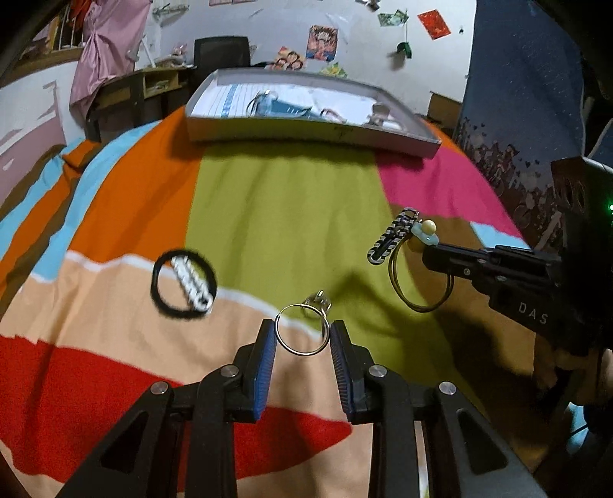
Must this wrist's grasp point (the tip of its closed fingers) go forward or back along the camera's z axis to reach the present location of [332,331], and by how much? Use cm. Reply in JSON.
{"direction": "back", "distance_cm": 1.9}

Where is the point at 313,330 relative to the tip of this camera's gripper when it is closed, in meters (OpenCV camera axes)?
(0.008, 0.012, 0.040)

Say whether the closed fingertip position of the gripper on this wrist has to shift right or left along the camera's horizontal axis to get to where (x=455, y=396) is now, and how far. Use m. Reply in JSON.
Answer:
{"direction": "right", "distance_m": 0.051}

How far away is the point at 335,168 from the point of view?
0.863 ft

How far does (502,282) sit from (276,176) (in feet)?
0.742

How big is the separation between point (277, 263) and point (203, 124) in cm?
17.6

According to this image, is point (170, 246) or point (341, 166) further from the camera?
point (341, 166)

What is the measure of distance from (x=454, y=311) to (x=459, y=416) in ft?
0.561

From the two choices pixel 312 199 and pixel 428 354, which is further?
pixel 312 199

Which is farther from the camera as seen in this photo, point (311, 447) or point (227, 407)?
point (311, 447)

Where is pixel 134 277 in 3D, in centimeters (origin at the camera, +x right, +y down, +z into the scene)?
(-13.1, 0.8, 15.0)

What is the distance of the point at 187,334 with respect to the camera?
144 millimetres

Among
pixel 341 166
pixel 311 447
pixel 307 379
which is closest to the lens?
pixel 311 447

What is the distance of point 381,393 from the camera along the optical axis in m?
0.067

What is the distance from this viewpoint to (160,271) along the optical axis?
0.526 ft

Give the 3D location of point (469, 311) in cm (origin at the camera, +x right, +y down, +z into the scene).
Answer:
(16.7, 4.5, 19.0)

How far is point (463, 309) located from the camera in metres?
0.193

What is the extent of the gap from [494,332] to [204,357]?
10.28 inches

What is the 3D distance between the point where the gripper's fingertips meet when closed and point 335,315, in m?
0.057

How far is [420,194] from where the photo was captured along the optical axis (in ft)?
0.931

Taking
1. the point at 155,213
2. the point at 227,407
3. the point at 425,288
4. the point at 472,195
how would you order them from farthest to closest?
the point at 472,195
the point at 425,288
the point at 155,213
the point at 227,407

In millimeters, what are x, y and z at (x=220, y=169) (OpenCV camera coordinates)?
(-89, -105, 228)

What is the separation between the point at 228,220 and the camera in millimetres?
204

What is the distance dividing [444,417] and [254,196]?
0.225 m

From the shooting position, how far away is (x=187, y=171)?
22.0cm

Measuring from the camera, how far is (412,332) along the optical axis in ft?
0.581

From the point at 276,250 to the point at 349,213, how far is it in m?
0.093
